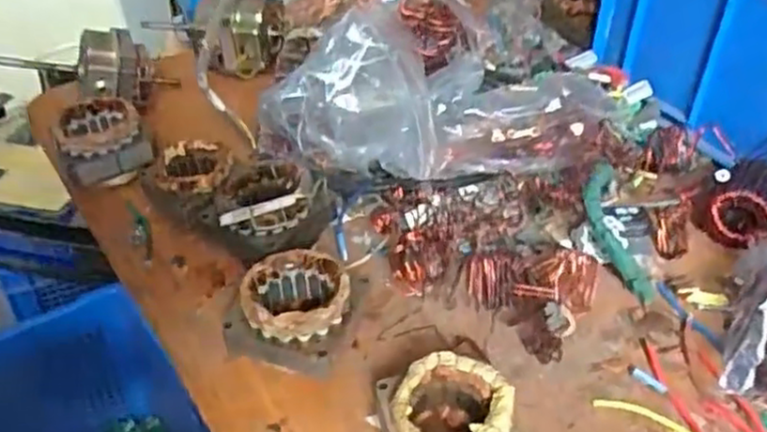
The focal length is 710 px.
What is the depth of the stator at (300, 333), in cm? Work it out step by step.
Edges: (226, 314), (352, 314)
Actual size ≈ 8.6 cm
Size in the image = 352 − 226 = 126 px
Distance = focal length × actual size / size in the image = 710 × 8.6 / 126 = 48.5 cm
